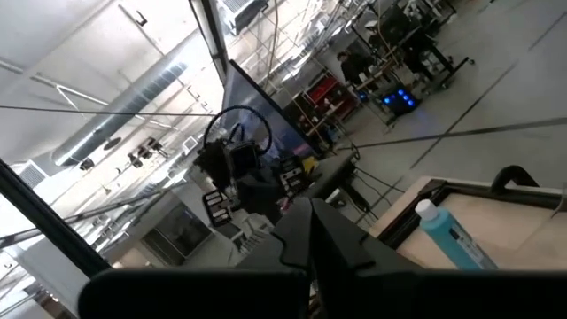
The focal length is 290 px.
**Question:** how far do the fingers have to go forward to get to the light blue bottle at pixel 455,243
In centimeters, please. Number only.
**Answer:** 26.9

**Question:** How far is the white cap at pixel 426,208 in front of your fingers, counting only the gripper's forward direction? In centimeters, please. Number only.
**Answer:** 29.6

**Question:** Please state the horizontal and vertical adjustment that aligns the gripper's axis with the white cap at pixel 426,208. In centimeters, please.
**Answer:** right 21.1, down 17.0

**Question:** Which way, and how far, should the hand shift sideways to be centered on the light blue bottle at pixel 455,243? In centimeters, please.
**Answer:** right 25.2

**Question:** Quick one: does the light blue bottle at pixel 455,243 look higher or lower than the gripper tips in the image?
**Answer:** lower

